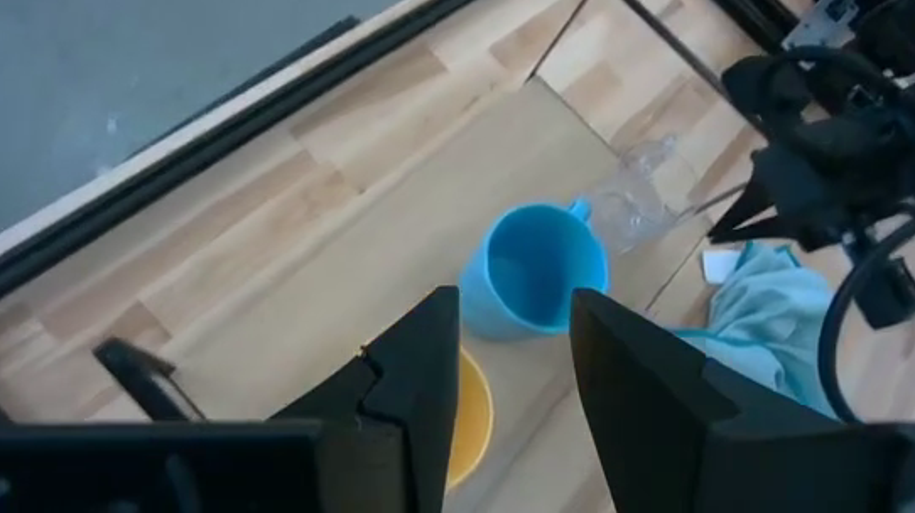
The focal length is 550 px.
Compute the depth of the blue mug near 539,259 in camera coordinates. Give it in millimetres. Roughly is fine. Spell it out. four hundred twenty-six millimetres
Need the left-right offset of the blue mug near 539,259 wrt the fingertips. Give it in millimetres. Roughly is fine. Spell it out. right forty-five millimetres
